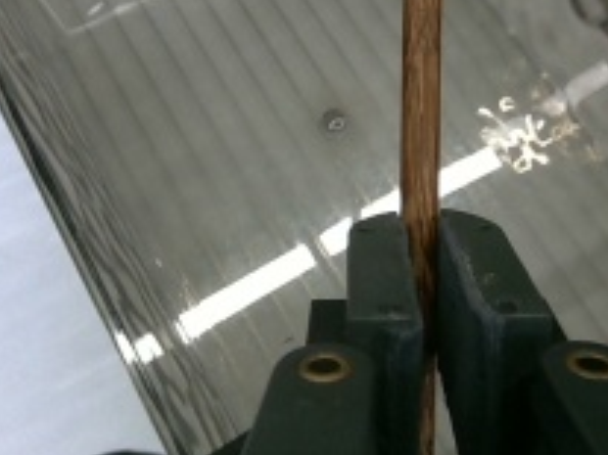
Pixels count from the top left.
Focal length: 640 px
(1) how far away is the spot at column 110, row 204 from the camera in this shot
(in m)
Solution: About 0.210 m.
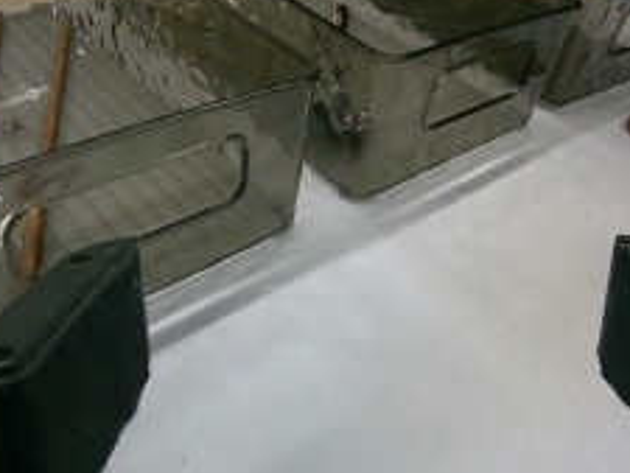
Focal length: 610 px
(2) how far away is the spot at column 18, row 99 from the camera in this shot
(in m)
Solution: About 0.314 m.
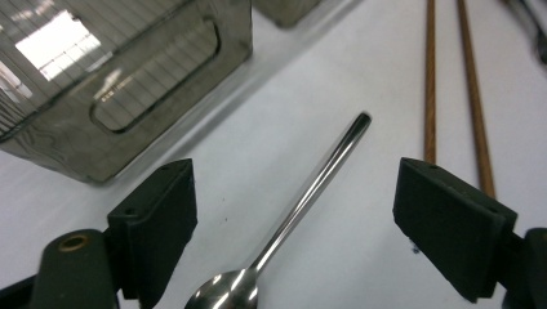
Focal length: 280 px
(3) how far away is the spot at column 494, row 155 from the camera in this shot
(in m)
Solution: About 0.193 m.
